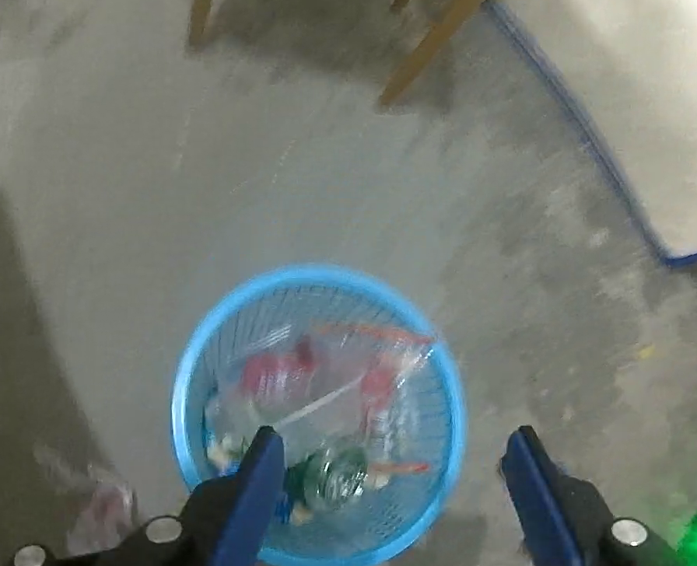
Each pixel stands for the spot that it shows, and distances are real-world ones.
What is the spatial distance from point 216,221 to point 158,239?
0.08 metres

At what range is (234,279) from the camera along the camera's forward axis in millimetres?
584

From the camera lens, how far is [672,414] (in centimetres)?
83.9

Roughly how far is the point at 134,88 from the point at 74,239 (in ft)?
0.81

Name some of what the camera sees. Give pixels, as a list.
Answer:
- clear bag (102, 493)
- round blue mesh basket (187, 368)
- clear bottle (339, 477)

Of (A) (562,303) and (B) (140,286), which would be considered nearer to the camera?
(B) (140,286)

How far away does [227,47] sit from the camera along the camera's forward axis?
0.69 metres

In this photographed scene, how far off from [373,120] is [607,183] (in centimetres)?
59.7

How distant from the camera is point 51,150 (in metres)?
0.54

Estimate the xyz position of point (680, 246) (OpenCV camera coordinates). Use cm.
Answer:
(80.9, -10.6, 97.4)

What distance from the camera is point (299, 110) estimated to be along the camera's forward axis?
0.70m

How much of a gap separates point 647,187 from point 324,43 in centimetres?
80.6

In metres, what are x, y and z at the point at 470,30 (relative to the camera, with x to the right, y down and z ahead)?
(0.262, -0.580, 0.959)

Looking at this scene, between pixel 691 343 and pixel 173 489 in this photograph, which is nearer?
pixel 173 489

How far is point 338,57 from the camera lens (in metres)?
0.77

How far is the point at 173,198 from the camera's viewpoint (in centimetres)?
58.4

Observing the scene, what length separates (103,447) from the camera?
46.0 centimetres

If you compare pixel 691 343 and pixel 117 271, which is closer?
pixel 117 271
